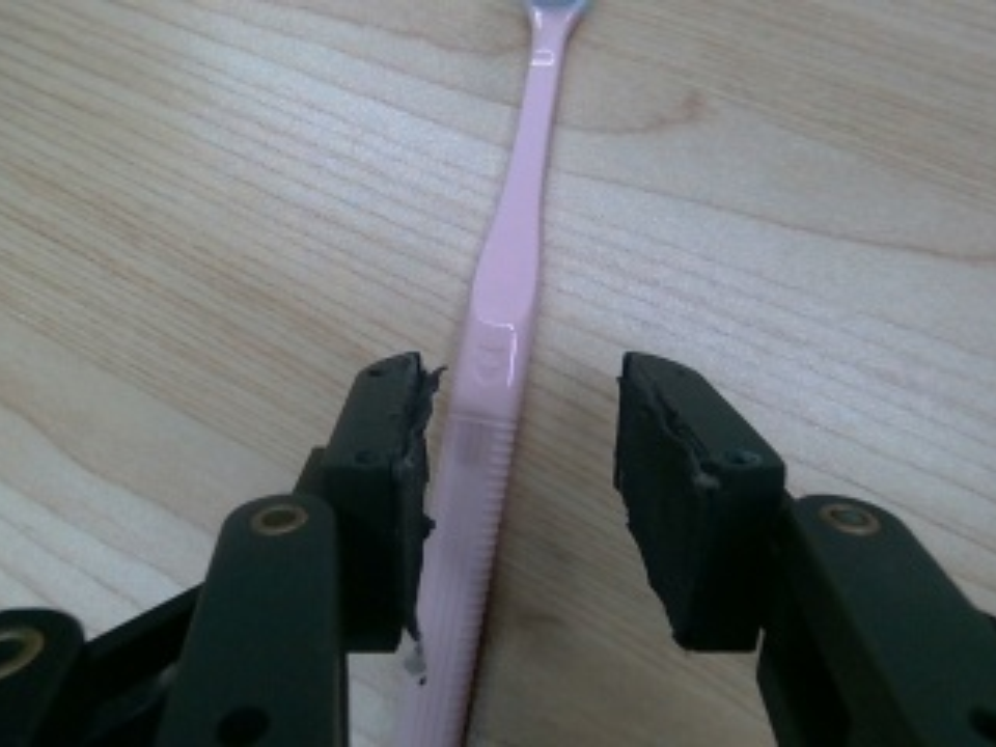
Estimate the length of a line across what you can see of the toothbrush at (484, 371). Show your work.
True size ≈ 1.2 cm
Edge pixels: (456, 367), (524, 378)
Size in the image = sqrt((524 - 456)^2 + (378 - 367)^2) = 69 px
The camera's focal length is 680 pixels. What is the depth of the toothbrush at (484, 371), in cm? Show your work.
Distance = focal length * true size / size in the image = 680 * 1.2 / 69 = 11.8 cm
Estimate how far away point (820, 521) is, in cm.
6.9
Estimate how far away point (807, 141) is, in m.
0.120
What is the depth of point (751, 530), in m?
0.072
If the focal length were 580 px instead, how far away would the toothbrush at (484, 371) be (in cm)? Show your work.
Distance = focal length * true size / size in the image = 580 * 1.2 / 69 = 10.1 cm
